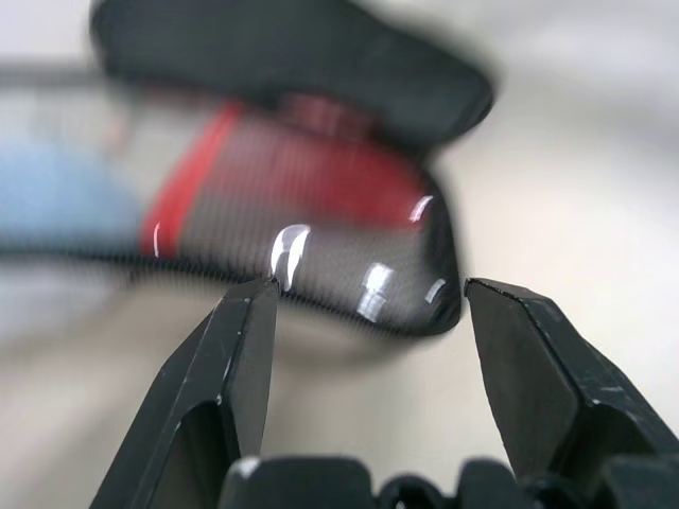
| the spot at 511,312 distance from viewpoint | 8 centimetres |
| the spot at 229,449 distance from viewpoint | 6 centimetres |
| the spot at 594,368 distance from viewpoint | 6 centimetres |
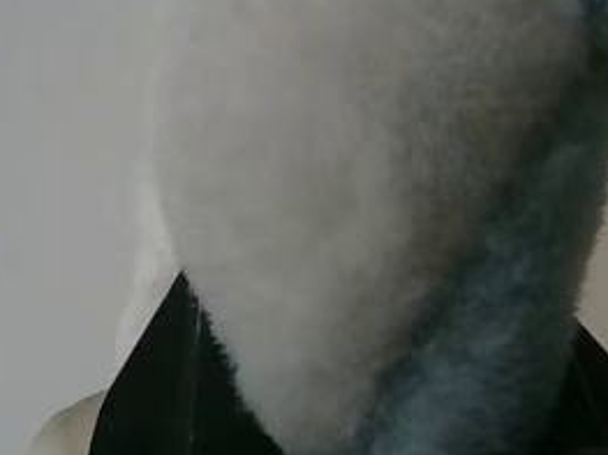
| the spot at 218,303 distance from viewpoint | 6 centimetres |
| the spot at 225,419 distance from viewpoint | 6 centimetres |
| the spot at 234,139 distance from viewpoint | 6 centimetres |
